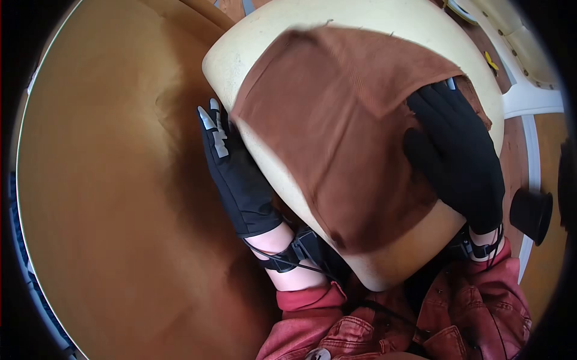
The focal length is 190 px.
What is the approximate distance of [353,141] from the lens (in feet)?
0.631

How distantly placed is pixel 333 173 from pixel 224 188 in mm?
132

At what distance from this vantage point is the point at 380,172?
7.18 inches

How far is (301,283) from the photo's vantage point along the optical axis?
0.273 m

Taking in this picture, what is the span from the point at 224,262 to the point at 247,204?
0.386ft

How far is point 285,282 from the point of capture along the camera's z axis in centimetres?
27.1

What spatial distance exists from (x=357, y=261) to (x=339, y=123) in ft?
0.593

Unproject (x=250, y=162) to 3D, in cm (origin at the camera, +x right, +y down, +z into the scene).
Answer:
(-5.8, -2.8, 25.3)

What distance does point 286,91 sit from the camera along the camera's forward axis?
7.79 inches

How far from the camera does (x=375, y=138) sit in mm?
182

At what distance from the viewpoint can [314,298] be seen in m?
0.260

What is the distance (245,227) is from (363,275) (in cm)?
18.9

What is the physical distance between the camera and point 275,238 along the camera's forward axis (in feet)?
0.852

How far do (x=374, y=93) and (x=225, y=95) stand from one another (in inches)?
8.17

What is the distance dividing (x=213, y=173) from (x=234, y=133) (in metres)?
0.089

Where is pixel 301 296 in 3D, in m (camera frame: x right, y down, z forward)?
(0.015, 0.186, 0.262)

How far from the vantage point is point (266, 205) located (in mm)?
248

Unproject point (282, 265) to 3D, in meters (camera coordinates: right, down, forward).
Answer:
(-0.014, 0.125, 0.259)
